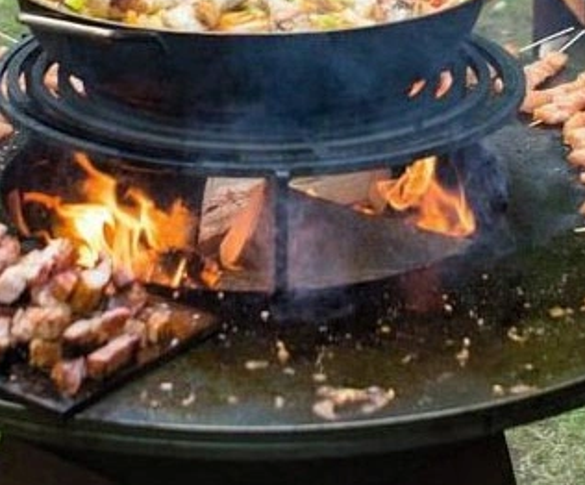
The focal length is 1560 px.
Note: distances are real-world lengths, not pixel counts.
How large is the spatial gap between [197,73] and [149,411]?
560mm

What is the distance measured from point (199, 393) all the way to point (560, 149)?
3.80 feet

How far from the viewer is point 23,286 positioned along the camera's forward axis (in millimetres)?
2390

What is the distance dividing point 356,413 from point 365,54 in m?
0.59

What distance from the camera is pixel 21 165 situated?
3007mm

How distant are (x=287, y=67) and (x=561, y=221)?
2.21 ft

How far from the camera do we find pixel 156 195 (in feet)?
9.40

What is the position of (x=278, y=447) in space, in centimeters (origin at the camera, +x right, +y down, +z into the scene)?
(-2, 29, 221)

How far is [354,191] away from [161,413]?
84 cm

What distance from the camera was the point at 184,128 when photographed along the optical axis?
2.54 m

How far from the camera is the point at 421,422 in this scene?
2232mm

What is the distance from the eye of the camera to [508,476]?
9.35 feet

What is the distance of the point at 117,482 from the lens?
2726 mm

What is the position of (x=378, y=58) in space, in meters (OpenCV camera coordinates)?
(0.14, -0.30, 2.50)

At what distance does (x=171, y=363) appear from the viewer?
93.3 inches

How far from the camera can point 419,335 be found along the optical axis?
2.45m

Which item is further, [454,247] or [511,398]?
[454,247]

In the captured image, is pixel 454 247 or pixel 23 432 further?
pixel 454 247

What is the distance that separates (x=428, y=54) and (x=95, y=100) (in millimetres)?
579

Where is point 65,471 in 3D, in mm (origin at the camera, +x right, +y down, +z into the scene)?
(-415, 418, 2857)

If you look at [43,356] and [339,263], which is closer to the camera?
[43,356]
